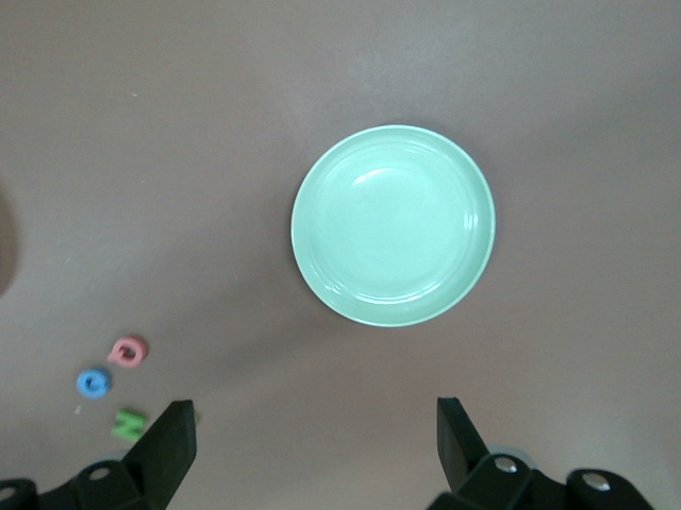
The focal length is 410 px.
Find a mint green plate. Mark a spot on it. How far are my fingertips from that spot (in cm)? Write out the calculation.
Where the fingertips would meet: at (315, 406), depth ≈ 16.4 cm
Mint green plate: at (394, 218), depth ≈ 41.8 cm
Ahead = object depth - fingertip depth = 41.8 - 16.4 = 25.4 cm
Right of the fingertips ≈ 6.3 cm
Down from the fingertips ≈ -9.9 cm
Total distance = √(ahead² + right² + down²) = √(25.4² + 6.3² + (-9.9)²) = 28.0 cm
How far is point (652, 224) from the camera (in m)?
0.43
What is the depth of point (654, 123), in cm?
40.4
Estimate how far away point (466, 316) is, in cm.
44.8
